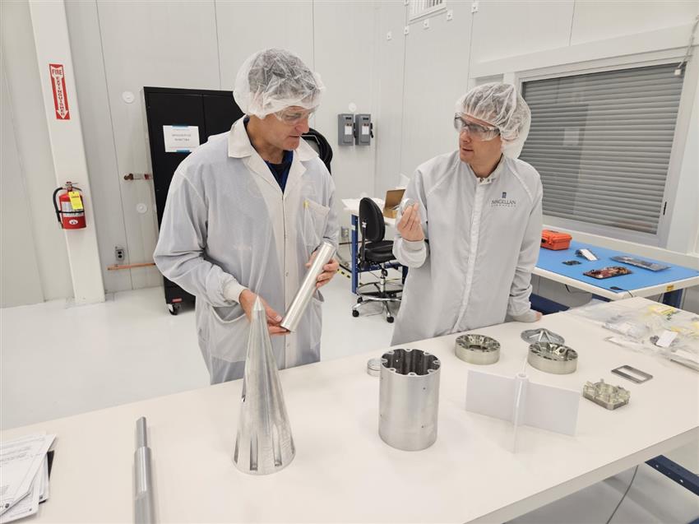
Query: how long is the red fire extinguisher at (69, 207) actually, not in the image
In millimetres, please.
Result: 322
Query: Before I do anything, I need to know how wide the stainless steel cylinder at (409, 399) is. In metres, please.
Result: 0.122
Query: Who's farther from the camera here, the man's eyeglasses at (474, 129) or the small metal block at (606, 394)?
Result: man's eyeglasses
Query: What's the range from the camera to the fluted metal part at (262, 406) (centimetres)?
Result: 99.3
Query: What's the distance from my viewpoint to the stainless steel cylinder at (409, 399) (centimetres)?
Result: 104.0
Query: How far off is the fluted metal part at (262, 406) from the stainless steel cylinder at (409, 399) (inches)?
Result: 11.4
